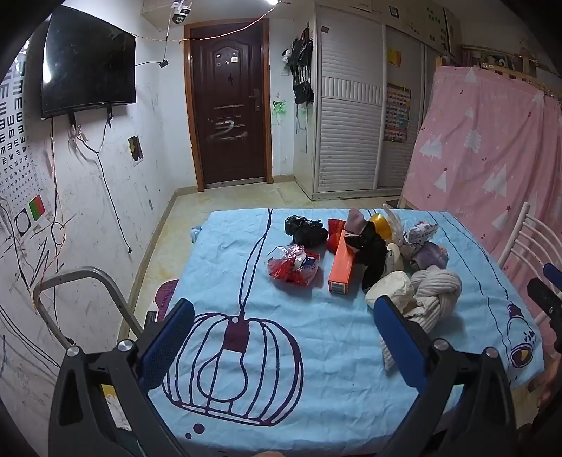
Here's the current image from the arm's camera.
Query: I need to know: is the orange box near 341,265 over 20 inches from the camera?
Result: No
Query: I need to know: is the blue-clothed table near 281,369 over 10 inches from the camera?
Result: No
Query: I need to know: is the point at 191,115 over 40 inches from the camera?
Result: Yes
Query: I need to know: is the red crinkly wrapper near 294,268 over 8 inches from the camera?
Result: Yes
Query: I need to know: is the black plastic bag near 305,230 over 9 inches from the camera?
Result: Yes
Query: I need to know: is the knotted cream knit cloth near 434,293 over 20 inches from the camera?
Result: No
